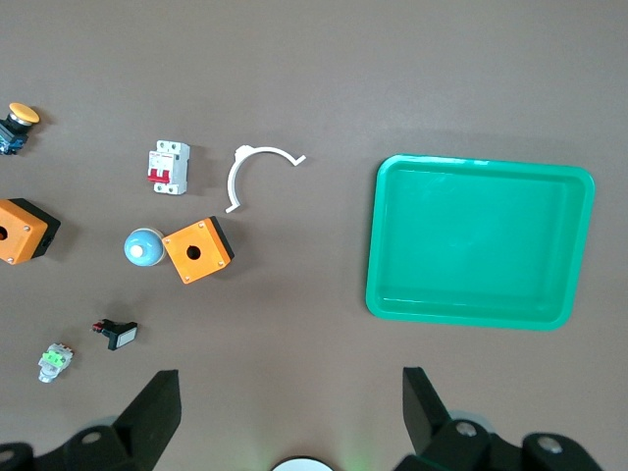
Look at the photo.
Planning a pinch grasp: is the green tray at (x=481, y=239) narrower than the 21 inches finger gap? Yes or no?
Yes
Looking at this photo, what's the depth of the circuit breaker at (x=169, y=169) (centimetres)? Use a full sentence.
Seen from the camera, the circuit breaker at (x=169, y=169) lies at a depth of 54.7 centimetres.
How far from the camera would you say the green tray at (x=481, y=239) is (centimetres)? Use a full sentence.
From the lens, the green tray at (x=481, y=239) is about 61.5 centimetres away.
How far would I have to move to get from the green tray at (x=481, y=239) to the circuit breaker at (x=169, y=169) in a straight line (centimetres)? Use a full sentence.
The vector from the green tray at (x=481, y=239) to the circuit breaker at (x=169, y=169) has a length of 49.6 centimetres.
